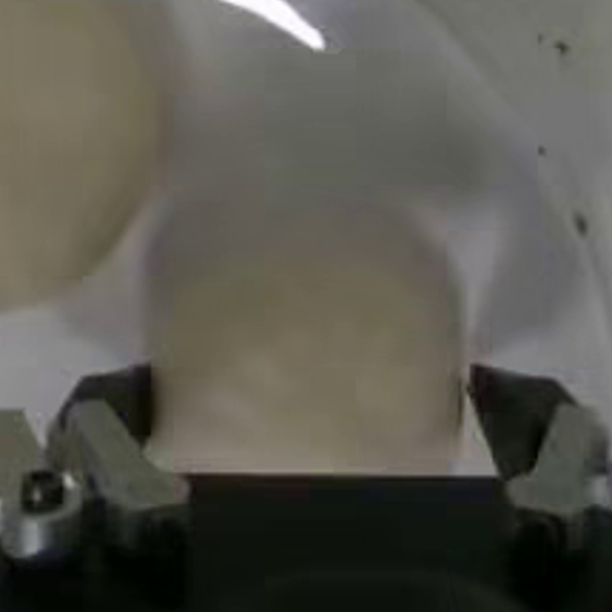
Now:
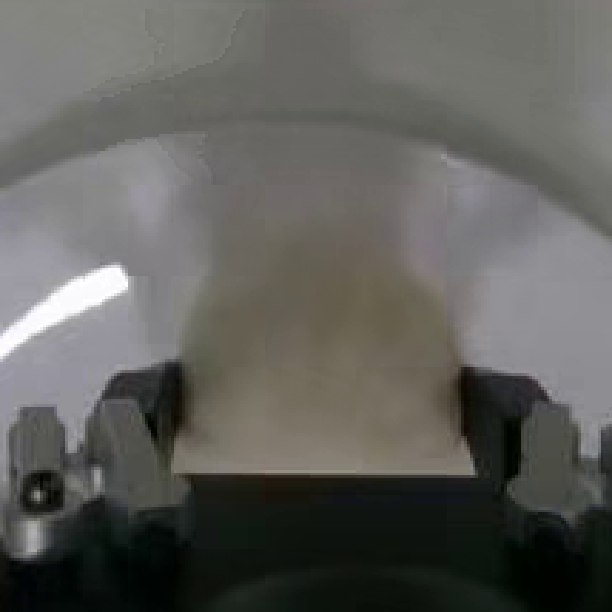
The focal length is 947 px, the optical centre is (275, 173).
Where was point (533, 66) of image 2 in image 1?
out of view
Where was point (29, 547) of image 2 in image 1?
on the gripper
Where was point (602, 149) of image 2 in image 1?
out of view
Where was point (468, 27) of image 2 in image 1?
out of view
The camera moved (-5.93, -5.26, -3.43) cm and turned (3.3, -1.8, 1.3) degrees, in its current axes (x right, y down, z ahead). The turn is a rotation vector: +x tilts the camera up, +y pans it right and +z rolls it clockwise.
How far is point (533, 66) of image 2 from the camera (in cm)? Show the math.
Match in image 1: out of view, so can't triangulate
Depth ≈ 29.9 cm
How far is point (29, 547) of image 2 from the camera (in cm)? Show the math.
Match in image 1: it moves with the camera, so can't triangulate
Depth ≈ 14.1 cm
